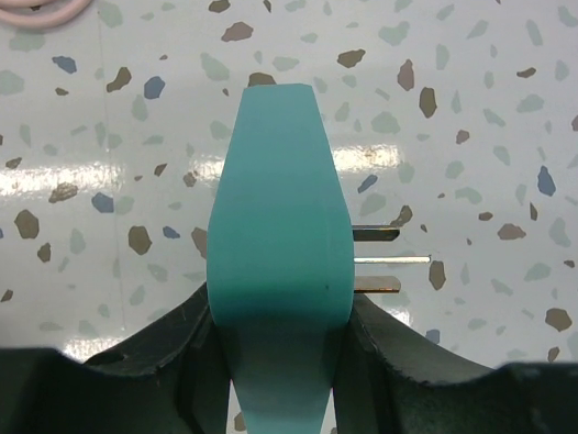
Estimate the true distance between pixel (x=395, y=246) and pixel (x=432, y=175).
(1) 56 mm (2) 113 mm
1
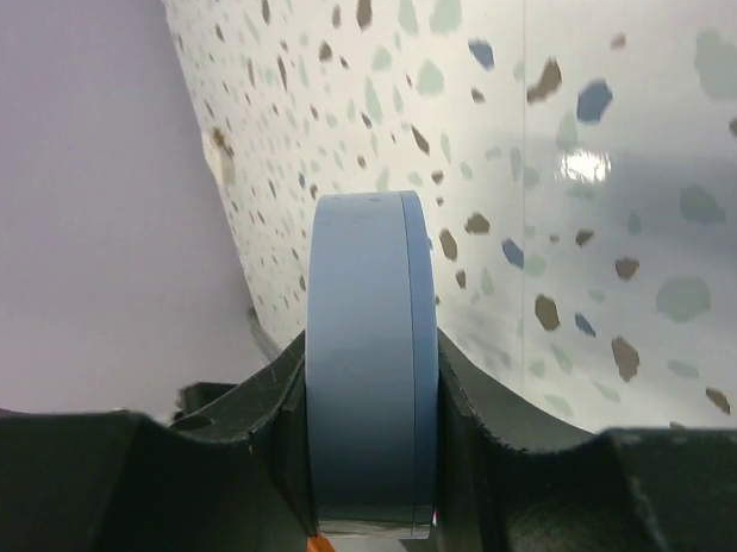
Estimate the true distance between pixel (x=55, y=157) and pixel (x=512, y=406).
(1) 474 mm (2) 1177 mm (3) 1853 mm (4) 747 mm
4
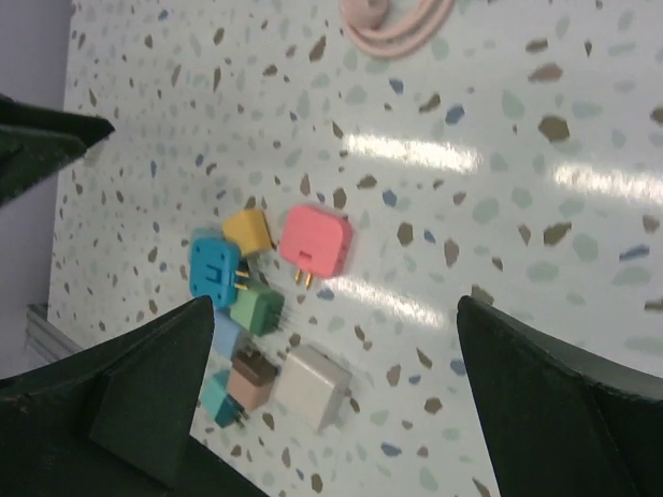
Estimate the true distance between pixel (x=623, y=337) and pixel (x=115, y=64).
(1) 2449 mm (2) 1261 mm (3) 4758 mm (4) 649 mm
4
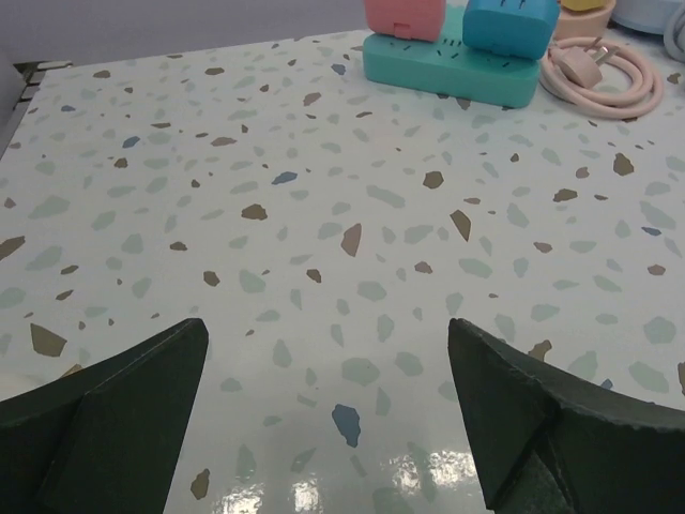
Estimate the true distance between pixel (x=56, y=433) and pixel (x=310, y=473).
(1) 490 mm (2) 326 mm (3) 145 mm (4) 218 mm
3
